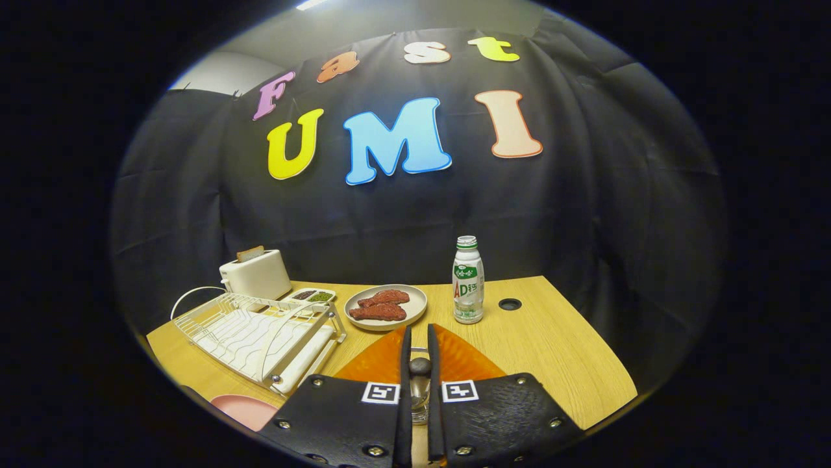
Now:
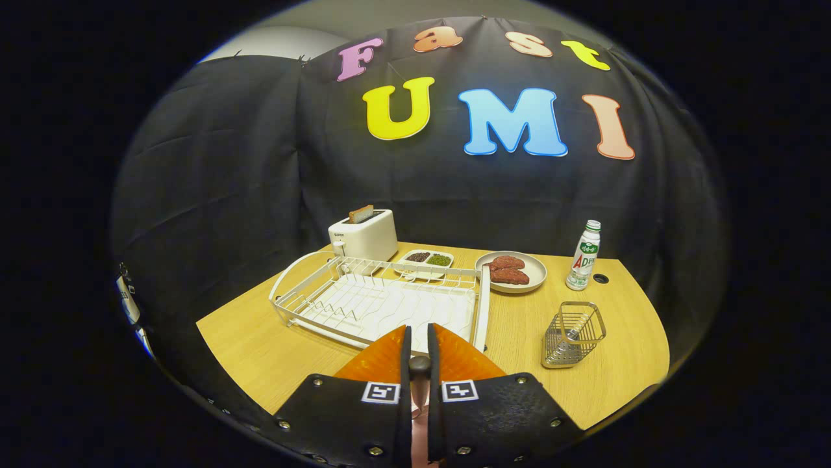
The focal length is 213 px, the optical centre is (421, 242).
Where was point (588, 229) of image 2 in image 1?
[460, 249]
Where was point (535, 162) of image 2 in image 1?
[419, 181]
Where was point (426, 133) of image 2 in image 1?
[314, 168]
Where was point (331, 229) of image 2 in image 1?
[221, 268]
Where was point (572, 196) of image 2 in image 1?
[466, 212]
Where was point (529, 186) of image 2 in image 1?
[412, 209]
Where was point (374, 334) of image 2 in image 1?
[238, 362]
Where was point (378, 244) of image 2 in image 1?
[261, 282]
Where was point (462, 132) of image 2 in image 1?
[345, 162]
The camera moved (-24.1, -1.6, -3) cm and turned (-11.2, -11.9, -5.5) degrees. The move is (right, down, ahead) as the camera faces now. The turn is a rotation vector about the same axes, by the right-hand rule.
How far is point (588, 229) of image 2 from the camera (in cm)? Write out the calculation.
Match in image 1: (460, 249)
Lens distortion: too large to triangulate
Depth: about 38.6 cm
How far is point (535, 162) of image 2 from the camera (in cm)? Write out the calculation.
Match in image 1: (419, 181)
Lens distortion: too large to triangulate
Depth: about 57.8 cm
